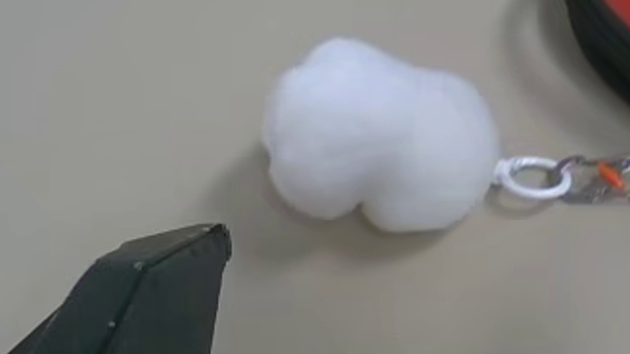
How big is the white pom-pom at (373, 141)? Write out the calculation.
Physical size: about 5.9 cm
Edge pixels: (268, 106), (490, 180)
Size in the image = sqrt((490 - 268)^2 + (180 - 106)^2) = 234 px
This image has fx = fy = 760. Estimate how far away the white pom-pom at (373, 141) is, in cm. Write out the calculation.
Distance from the camera = focal length * physical size / size in the image = 760 * 5.9 / 234 = 19.2 cm
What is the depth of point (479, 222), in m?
0.207
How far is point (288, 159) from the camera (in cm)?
18.0
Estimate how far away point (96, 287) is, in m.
0.072
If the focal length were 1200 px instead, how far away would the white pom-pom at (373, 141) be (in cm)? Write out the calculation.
Distance from the camera = focal length * physical size / size in the image = 1200 * 5.9 / 234 = 30.3 cm
